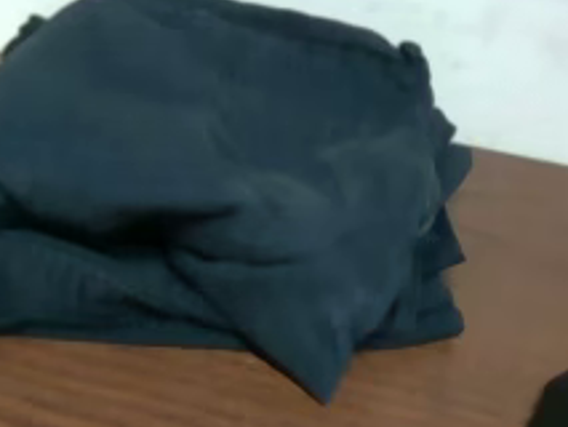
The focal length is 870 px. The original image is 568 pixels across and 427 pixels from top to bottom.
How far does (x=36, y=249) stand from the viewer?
352 millimetres

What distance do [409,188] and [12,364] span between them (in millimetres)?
184

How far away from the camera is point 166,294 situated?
36.1 cm

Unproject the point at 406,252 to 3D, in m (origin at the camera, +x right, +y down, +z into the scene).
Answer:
(0.054, 0.017, 0.378)

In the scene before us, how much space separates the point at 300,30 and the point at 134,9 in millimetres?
103

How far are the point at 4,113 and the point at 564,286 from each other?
0.302 m

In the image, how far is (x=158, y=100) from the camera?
0.380 m

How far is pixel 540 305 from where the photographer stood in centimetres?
45.0

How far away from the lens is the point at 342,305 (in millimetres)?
355

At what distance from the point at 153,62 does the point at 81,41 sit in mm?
34

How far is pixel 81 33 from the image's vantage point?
1.338ft

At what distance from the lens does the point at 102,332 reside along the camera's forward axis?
0.368m

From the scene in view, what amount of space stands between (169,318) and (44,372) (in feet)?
0.185

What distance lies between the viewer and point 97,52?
1.305 ft

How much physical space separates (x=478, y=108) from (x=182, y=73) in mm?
266

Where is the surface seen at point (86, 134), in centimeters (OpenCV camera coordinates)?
(-8.0, -3.1, 35.3)

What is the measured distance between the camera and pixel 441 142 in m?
0.459

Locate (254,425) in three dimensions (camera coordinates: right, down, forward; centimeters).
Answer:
(-1.2, 8.4, 33.9)
